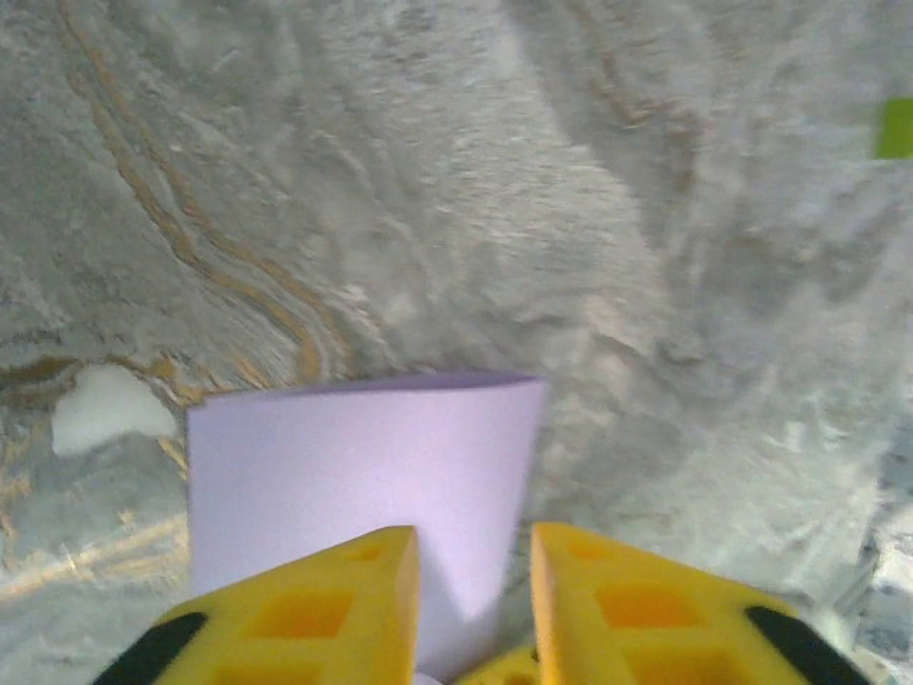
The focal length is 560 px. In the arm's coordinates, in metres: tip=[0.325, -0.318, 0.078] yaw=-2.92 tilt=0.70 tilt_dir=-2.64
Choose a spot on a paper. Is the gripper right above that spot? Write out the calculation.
Paper: at (357, 457)
Going straight down, the gripper lands at: (314, 432)
Gap right in the picture ~ 0.011 m
Gap up in the picture ~ -0.011 m
Picture right, in the arm's axes = (cos(yaw), sin(yaw)) = (cos(-2.92), sin(-2.92)) = (-0.976, -0.220)
Picture up, in the arm's axes = (-sin(yaw), cos(yaw)) = (0.220, -0.976)
Move = gap right * picture right + gap up * picture up = 0.011 * (-0.976, -0.220) + (-0.011) * (0.220, -0.976) = (-0.013, 0.008) m
New position = tip + move = (0.325, -0.318) + (-0.013, 0.008) = (0.312, -0.310) m
Length of the move = sqrt((-0.013)**2 + 0.008**2) = 0.015 m
Lined up (within 0.02 m)? 0.015 < 0.02, so yes
